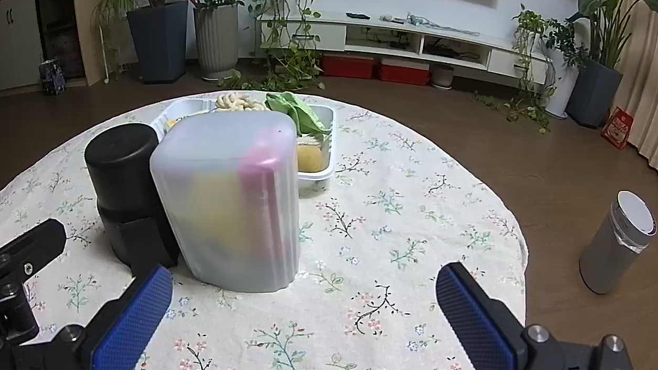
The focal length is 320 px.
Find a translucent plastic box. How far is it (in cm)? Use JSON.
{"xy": [224, 172], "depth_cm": 21.1}
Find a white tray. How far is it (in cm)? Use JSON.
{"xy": [184, 107], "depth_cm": 52.6}
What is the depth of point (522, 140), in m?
1.505
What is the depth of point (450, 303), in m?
0.088
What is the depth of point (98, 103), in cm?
175.7
